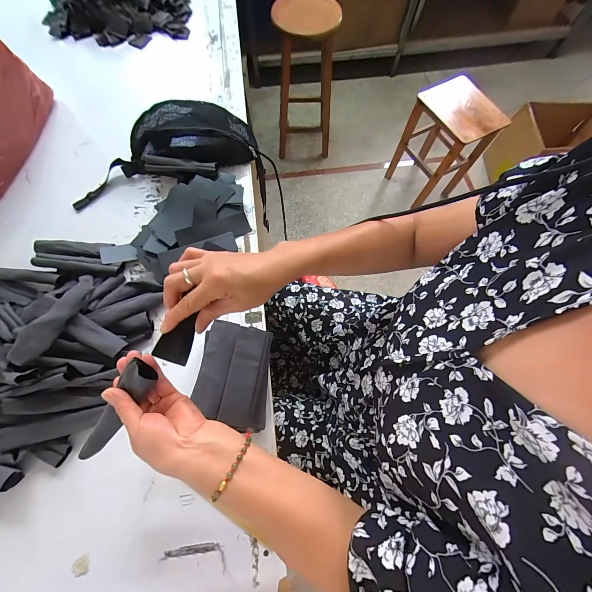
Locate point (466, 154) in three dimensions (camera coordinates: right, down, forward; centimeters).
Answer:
(78.3, -65.1, 124.8)

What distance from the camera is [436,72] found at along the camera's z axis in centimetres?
191.9

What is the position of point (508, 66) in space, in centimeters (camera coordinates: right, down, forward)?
(150.6, -162.3, 192.0)

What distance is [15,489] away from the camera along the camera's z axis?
16.89 inches

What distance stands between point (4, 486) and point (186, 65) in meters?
1.020

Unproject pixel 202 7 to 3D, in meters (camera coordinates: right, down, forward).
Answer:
(-0.280, -0.866, 0.814)

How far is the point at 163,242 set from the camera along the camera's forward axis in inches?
21.39

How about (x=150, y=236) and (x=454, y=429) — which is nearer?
(x=454, y=429)

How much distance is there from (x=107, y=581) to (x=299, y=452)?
1.072ft

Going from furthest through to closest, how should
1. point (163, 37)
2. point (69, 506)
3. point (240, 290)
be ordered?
1. point (163, 37)
2. point (69, 506)
3. point (240, 290)

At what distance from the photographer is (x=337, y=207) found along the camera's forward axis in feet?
5.060

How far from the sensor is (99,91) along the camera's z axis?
807mm

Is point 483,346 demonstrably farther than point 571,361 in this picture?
Yes

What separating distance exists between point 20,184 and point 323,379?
2.708ft

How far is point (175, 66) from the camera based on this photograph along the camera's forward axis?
2.554 feet

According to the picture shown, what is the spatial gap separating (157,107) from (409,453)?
0.777 metres

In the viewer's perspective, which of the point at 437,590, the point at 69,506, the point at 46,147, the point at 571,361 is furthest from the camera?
the point at 46,147

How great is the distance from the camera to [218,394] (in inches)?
16.40

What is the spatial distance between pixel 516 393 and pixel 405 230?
0.249 metres

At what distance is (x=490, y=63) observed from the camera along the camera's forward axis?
1.889 metres

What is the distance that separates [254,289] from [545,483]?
10.22 inches

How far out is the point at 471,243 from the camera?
0.911ft

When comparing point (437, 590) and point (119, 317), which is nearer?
point (437, 590)
